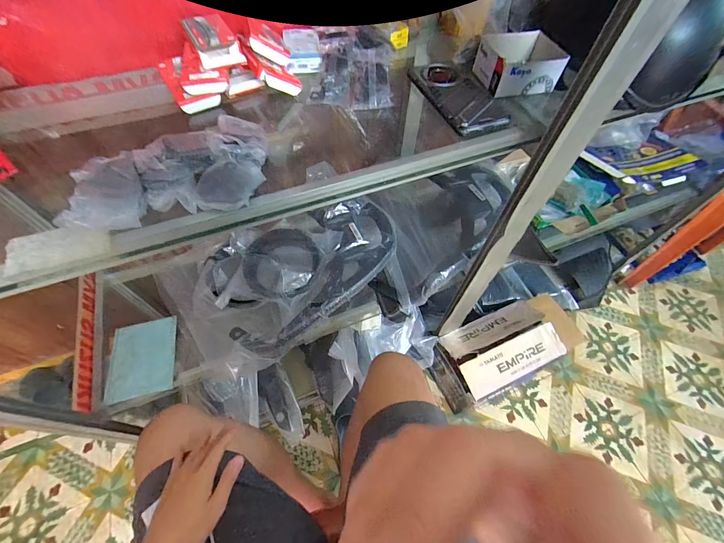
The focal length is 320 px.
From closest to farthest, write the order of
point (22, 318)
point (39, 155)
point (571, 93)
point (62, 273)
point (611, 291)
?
point (62, 273)
point (571, 93)
point (39, 155)
point (22, 318)
point (611, 291)

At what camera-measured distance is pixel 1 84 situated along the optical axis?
1.428 feet

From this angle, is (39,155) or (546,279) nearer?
(39,155)

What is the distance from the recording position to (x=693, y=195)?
0.930 meters

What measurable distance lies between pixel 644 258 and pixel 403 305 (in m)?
1.129

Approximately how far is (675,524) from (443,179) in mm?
1072

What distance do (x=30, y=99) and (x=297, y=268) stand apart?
1.540 ft

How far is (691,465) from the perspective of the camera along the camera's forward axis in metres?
0.896

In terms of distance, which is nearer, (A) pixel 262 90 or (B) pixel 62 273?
(B) pixel 62 273

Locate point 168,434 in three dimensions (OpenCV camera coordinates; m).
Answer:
(-0.305, 0.258, 0.502)

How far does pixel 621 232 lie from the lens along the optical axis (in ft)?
4.174

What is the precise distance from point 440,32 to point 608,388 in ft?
3.719

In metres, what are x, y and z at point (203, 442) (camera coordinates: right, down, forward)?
(-0.241, 0.260, 0.483)

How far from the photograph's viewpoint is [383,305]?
0.684 meters

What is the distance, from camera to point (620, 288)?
123.5 cm

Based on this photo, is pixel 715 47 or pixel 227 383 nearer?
pixel 715 47

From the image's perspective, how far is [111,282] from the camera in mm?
750

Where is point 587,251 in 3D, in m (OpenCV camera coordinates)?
(0.801, -0.070, 1.126)

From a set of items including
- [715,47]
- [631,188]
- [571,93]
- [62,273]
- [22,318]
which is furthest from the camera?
[22,318]

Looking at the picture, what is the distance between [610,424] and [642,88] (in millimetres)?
962

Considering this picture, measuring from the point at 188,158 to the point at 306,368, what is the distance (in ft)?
2.488

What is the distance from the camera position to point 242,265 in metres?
0.656

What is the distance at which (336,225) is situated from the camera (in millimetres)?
687
